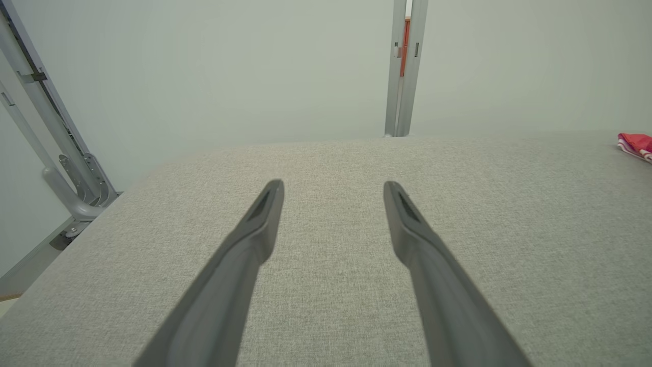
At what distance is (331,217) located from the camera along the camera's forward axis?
0.928 feet

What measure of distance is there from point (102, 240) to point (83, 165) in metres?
0.776

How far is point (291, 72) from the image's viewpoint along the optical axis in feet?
2.259

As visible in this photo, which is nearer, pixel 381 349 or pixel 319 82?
pixel 381 349

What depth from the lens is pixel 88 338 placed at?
0.620 feet

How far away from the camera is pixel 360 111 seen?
0.751m

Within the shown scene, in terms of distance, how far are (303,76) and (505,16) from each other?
0.541 meters

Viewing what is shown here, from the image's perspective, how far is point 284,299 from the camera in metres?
0.208

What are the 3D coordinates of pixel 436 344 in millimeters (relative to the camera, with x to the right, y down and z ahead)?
(27, 41, 59)

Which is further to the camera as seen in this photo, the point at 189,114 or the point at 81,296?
the point at 189,114

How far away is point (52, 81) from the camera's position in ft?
2.197

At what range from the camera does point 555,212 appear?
27.1 centimetres

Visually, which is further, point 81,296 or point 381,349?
point 81,296

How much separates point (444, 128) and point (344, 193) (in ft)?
1.981

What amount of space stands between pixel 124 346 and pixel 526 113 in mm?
1018

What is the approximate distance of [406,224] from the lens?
0.083m

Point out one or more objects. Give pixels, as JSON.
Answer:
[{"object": "garment", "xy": [636, 145]}]

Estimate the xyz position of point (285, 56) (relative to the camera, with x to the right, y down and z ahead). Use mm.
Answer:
(-108, -322, 666)
